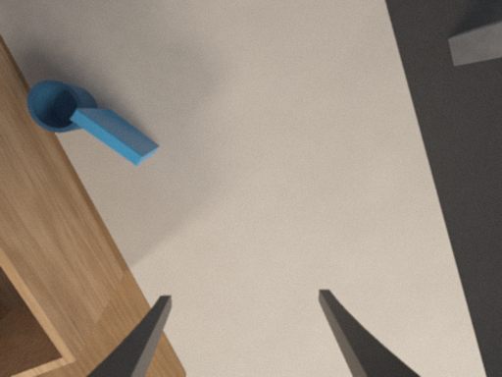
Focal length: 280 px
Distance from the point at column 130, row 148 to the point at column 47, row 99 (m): 0.089 metres
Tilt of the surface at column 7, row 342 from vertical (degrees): 0°
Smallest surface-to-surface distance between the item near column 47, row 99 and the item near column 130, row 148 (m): 0.005 metres
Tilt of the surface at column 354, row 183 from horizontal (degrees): 0°
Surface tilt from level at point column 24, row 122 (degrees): 90°
